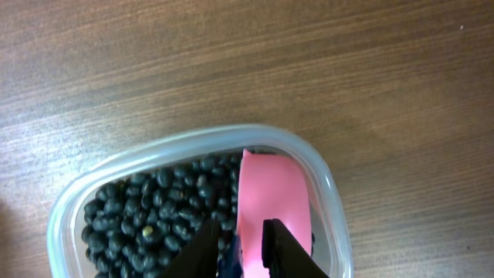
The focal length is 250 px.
Compute the depth of the bowl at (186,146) in camera coordinates. Answer in a sentence.
=> In this image, the depth of the bowl is roughly 13.2cm.
How far off is the pink scoop from the hand's fingertips? Answer in a sentence.
=> The pink scoop sits 3.7cm from the gripper's fingertips.
Work out how much the end effector should move sideways and vertically to point at the bowl. Answer in a sentence.
=> Pointing the fingers straight at the bowl calls for a shift of 3.1cm to the left and 1.3cm up.
